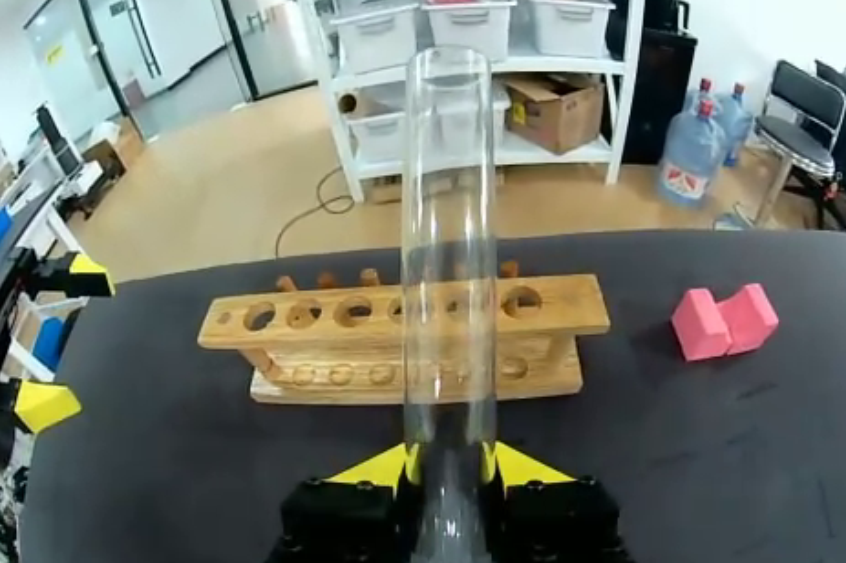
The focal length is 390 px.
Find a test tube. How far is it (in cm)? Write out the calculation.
Pixel: (446, 227)
Endpoints: (406, 379), (494, 379)
Size in the image = 494 − 406 = 88 px
Physical size ≈ 2.2 cm
Distance = focal length × physical size ÷ size in the image = 390 × 2.2 ÷ 88 = 9.8 cm
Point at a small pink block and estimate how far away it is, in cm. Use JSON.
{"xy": [702, 333], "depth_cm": 23.9}
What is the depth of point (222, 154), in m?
2.161
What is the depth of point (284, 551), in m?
0.061
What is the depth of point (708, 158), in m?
1.262
